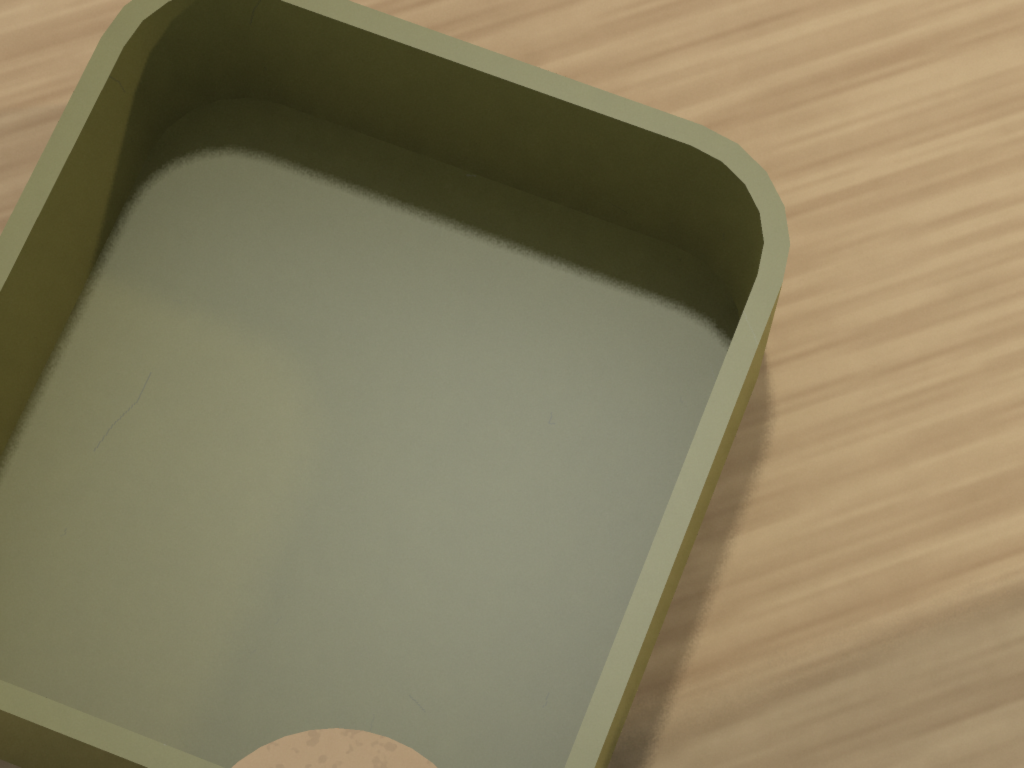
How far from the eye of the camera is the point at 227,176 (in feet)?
2.047

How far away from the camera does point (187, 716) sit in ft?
1.894

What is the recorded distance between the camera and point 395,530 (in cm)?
59.3

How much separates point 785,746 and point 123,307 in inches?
6.89

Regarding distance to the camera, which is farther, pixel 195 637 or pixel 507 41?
pixel 507 41

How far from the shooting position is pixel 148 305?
0.612m

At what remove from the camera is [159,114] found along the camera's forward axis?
61.9 cm

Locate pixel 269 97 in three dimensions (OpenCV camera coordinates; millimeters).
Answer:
(-56, -66, 629)

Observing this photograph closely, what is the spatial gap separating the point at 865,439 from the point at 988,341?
3.7 centimetres

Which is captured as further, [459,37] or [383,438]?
[459,37]

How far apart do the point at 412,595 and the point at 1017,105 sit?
0.184m

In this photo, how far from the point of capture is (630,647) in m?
0.532

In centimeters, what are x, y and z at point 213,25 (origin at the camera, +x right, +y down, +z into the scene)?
(-6.5, -7.8, 59.9)

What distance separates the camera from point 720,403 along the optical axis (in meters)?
0.551

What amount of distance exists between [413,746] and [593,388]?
9.0cm

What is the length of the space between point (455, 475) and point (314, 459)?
3.1 cm

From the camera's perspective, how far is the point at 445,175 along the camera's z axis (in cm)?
62.5

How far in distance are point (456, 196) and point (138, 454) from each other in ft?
0.306

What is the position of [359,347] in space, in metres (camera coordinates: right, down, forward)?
(-0.034, -0.008, 0.609)

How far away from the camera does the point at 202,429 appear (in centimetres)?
60.1
